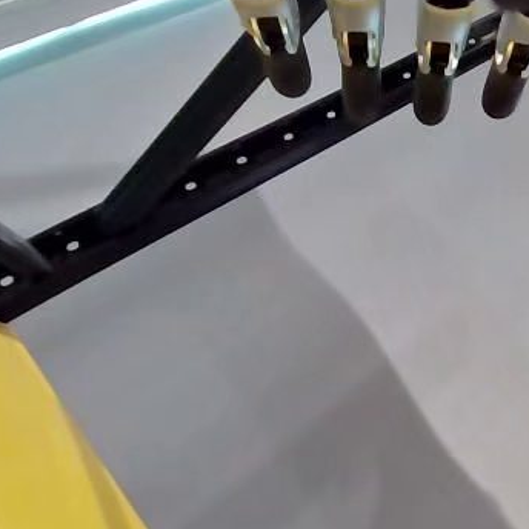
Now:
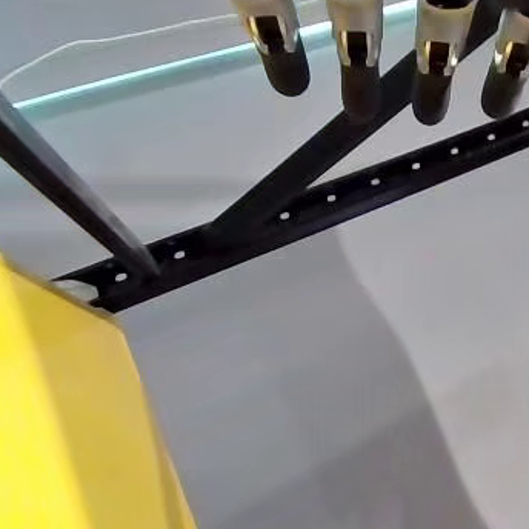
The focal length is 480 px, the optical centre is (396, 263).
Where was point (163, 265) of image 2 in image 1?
[55, 260]
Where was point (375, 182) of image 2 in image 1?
[289, 137]
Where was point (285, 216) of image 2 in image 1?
[191, 186]
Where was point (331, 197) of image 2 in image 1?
[241, 159]
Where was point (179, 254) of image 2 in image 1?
[71, 245]
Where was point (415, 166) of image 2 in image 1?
[330, 115]
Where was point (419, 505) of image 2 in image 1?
[391, 461]
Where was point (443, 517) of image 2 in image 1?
[418, 468]
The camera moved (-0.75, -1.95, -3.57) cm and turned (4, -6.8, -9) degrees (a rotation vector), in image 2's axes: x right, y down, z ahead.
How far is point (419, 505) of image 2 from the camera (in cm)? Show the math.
Same point in image 1: (391, 461)
Lens distortion: small
With the camera's turn undone = (391, 461) rotated by (-4, 6.8, 9) degrees = (414, 503)
Shift in x = 414 - 419 = -5 px, too small to triangulate
Estimated depth ~ 70.2 cm
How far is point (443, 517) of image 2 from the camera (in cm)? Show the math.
Same point in image 1: (418, 468)
Lens distortion: small
With the camera's turn undone = (418, 468) rotated by (-4, 6.8, 9) degrees = (441, 516)
Shift in x = 441 - 443 = -2 px, too small to triangulate
Estimated depth ~ 70.1 cm
